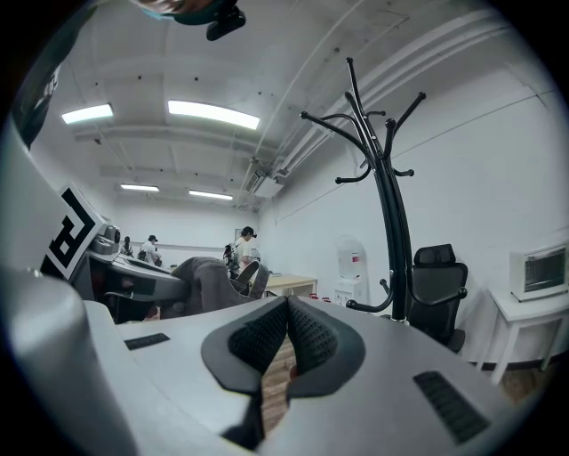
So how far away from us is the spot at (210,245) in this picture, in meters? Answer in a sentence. The distance from the camera to the spot at (210,245) comes out to 4.67 m.
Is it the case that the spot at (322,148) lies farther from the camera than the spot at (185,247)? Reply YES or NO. NO
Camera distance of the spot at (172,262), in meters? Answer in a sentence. The distance from the camera to the spot at (172,262) is 3.91 m.
